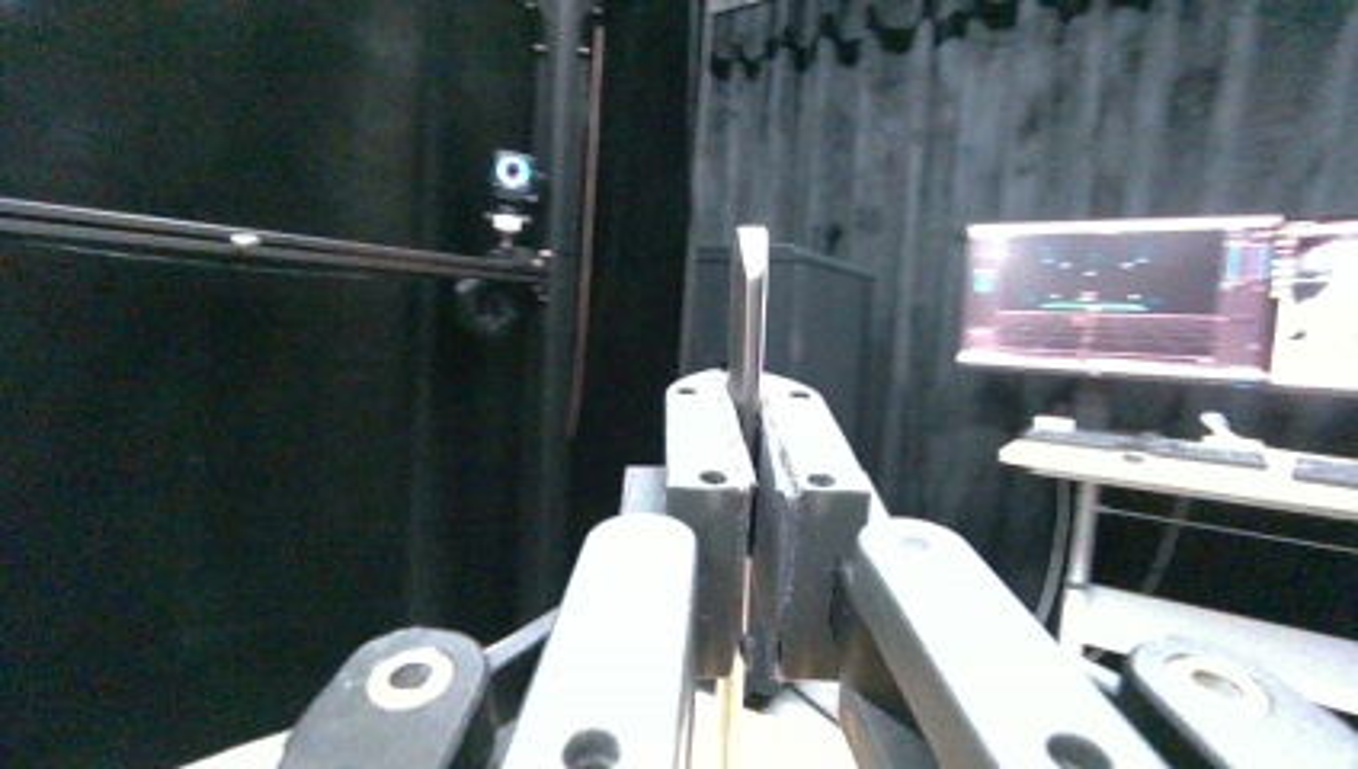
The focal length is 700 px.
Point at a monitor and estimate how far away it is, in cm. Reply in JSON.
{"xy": [1122, 296], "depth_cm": 156.7}
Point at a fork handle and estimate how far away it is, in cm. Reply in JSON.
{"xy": [747, 315], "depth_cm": 9.3}
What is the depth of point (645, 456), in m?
1.622
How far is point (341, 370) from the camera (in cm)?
122.2
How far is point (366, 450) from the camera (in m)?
1.282
